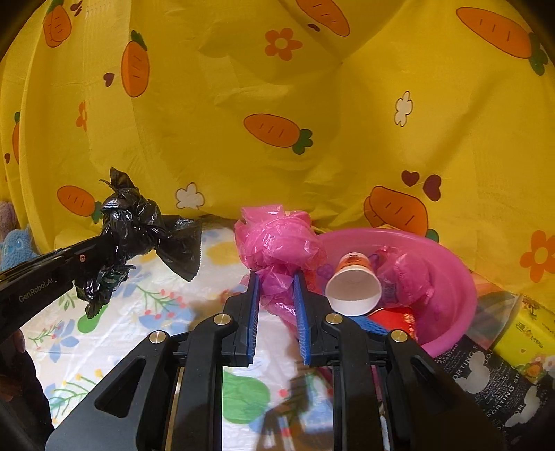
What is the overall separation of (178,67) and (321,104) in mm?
352

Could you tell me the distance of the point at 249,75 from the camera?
0.403m

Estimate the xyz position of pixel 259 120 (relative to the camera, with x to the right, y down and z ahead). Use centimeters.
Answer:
(-3.8, -25.2, 46.1)

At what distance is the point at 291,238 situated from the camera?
0.121 m

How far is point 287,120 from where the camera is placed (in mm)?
466

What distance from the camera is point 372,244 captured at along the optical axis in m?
0.315

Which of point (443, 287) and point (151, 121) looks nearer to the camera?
point (443, 287)

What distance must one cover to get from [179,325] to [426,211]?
46.9 cm

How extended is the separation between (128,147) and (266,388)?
453 mm

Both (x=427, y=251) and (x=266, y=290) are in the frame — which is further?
(x=427, y=251)

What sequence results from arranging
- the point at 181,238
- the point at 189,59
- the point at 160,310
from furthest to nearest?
the point at 189,59
the point at 160,310
the point at 181,238

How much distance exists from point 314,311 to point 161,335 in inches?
2.47

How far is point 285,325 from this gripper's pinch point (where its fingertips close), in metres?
0.149

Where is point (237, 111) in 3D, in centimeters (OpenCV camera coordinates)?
(-8.9, -27.2, 44.5)

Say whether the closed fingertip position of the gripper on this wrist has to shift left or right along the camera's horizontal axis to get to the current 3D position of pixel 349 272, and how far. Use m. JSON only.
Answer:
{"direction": "right", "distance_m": 0.089}

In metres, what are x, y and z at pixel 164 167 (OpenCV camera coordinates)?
(-0.220, -0.118, 0.372)

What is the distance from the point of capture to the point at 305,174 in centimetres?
54.5

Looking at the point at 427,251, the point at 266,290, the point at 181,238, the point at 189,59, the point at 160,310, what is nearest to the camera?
the point at 266,290

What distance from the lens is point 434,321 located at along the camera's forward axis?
20.7cm

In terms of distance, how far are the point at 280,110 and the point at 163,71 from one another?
0.288 meters

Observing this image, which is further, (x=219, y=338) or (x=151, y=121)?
(x=151, y=121)

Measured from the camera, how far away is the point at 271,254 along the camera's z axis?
0.118 metres

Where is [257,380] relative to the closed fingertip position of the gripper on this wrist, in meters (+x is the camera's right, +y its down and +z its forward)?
(-0.021, 0.125, 0.054)

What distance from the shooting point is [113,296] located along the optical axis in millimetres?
304

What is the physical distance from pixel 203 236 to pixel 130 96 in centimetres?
33.6

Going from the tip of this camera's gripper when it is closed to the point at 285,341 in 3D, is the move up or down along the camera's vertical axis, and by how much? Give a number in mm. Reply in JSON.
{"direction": "down", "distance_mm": 99}

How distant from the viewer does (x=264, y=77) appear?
406 millimetres
